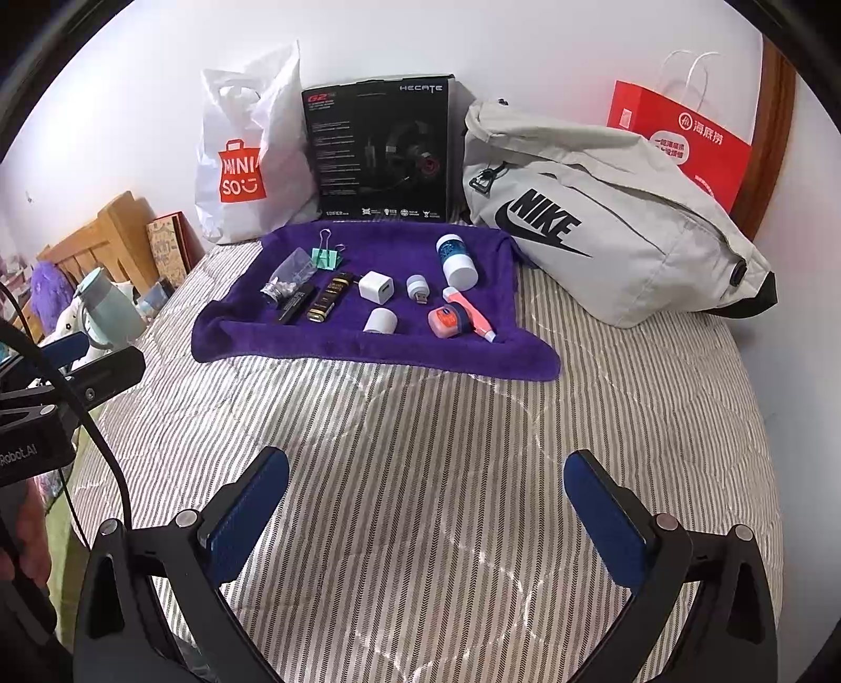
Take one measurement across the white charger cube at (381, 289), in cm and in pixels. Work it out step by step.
True span: about 4.1 cm
Edges: (360, 280), (393, 295)
Span in pixels = sqrt((393 - 360)^2 + (295 - 280)^2) = 36 px
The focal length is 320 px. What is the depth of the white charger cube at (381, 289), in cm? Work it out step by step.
Distance from the camera = focal length * true span / span in pixels = 320 * 4.1 / 36 = 36.4 cm
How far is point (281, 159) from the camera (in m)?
0.375
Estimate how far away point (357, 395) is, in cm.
29.7
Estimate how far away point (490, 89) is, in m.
0.358
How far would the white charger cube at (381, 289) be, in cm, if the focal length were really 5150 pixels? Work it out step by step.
Distance from the camera = focal length * true span / span in pixels = 5150 * 4.1 / 36 = 586.5 cm
